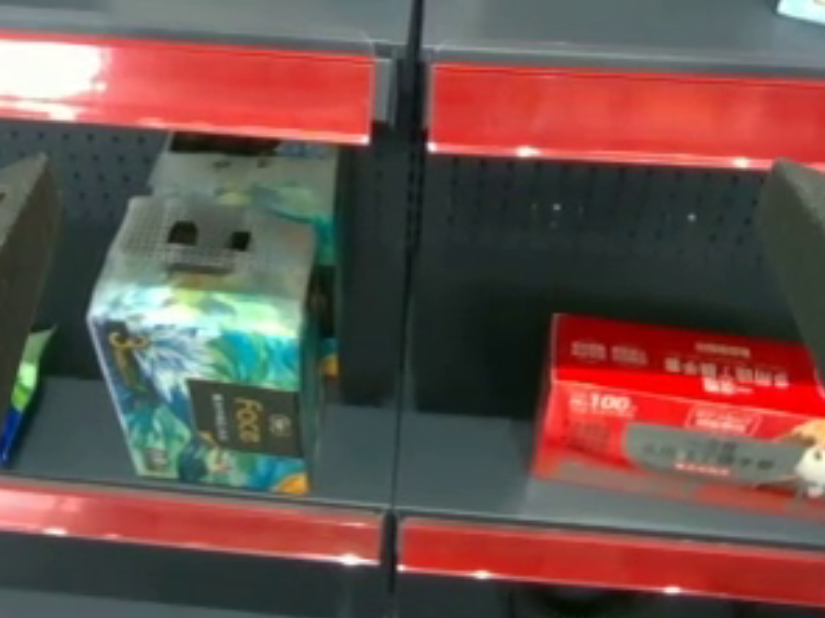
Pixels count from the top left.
The real width of the teal box at 199,311 is roughly 136 mm.
In the real world, the longest dimension of the teal box at 199,311 is about 205 mm.
